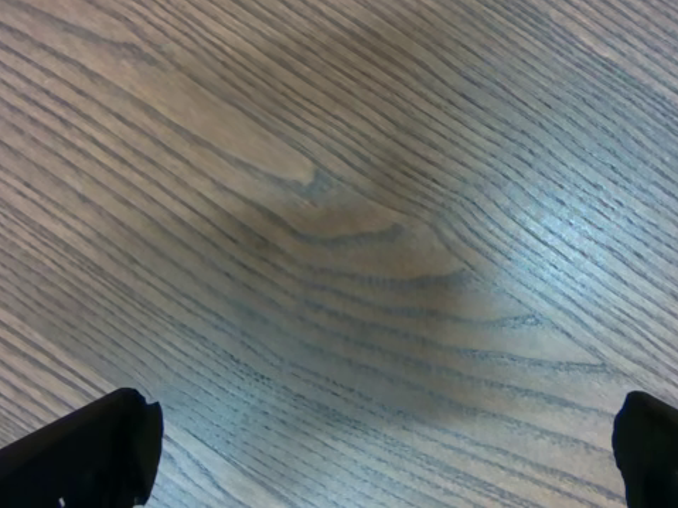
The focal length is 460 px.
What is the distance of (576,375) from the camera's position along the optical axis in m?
0.171

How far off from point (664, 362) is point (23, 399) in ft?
0.865

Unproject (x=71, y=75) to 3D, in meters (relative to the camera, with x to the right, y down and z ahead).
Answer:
(-0.104, -0.070, 0.187)

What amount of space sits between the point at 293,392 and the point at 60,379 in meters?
0.101

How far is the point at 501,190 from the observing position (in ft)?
0.550

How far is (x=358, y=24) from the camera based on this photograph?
0.553 feet

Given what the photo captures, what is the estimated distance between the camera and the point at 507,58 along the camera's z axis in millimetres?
162

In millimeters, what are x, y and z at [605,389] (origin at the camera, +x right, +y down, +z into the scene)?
(103, 53, 170)

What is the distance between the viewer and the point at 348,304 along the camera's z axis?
0.181 m

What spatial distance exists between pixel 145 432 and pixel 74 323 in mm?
120

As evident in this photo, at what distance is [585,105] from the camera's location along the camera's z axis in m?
0.160

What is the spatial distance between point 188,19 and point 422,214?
11.5 cm

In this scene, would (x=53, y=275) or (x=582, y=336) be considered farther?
(x=53, y=275)

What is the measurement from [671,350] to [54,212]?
0.249 meters

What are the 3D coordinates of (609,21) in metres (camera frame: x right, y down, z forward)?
(0.096, -0.083, 0.156)

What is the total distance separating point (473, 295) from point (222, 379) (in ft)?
0.351

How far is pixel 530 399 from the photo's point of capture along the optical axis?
0.574ft

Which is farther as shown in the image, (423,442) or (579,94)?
(423,442)

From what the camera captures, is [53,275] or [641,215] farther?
[53,275]

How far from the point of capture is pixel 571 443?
174 millimetres

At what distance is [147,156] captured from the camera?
186mm
